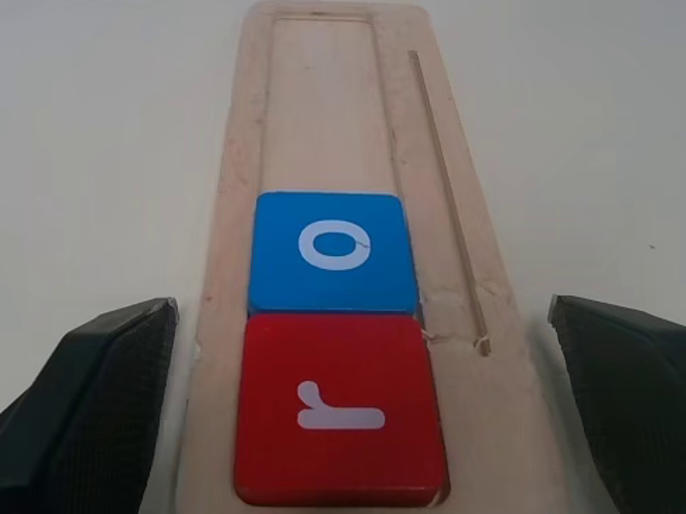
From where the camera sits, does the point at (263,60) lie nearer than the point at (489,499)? no
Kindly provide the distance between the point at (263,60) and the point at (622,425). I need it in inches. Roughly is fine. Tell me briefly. 5 inches or so.
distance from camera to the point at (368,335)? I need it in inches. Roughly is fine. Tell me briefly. Estimated at 4 inches.
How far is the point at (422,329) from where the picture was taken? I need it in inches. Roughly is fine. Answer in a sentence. I'd estimate 4 inches.
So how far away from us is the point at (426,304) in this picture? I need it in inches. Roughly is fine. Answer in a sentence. It's 4 inches away.
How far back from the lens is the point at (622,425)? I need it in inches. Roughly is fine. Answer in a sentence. The depth is 3 inches.
